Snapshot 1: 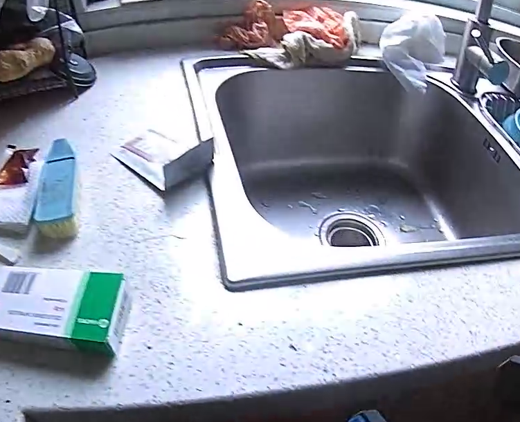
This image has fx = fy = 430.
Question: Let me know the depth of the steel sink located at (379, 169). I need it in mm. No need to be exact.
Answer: 742 millimeters

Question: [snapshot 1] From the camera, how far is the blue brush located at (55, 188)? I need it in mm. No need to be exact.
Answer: 351 millimeters

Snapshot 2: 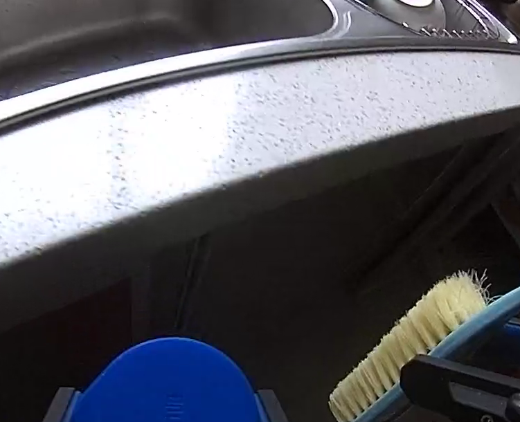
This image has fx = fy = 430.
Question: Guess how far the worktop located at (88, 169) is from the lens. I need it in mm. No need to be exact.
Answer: 203 millimeters

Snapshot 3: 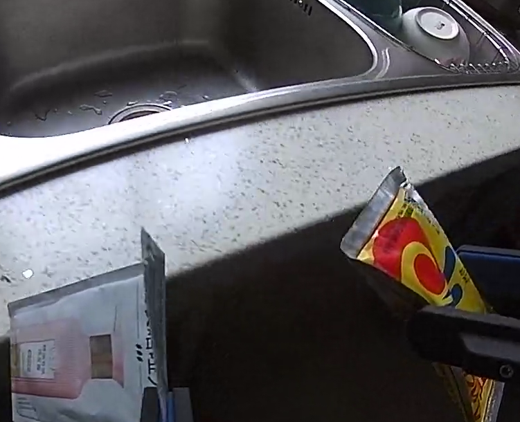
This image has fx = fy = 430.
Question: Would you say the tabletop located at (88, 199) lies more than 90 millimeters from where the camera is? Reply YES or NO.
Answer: YES

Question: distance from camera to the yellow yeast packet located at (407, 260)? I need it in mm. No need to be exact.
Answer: 134 millimeters

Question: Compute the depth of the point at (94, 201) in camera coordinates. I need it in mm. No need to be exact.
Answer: 218 millimeters

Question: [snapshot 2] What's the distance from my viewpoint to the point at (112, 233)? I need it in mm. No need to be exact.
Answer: 193 millimeters

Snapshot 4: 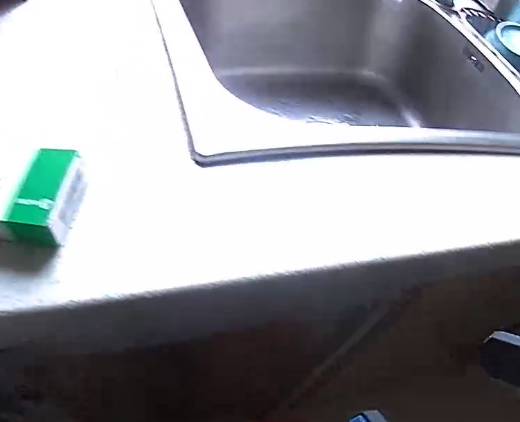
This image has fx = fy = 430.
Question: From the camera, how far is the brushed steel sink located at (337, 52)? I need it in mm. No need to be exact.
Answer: 662 millimeters

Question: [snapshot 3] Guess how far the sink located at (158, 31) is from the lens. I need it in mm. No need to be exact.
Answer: 593 millimeters

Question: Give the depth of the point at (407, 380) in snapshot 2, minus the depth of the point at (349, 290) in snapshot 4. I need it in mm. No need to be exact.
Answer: -131 millimeters

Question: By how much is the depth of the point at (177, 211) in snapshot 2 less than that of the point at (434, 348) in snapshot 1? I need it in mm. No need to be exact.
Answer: 84 millimeters

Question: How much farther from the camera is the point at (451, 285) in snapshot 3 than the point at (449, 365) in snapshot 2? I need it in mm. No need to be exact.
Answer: 22 millimeters

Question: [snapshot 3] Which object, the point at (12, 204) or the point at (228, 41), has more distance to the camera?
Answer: The point at (228, 41)

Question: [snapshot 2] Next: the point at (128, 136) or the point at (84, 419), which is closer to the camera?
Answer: The point at (84, 419)

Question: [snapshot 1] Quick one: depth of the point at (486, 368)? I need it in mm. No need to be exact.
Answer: 312 millimeters

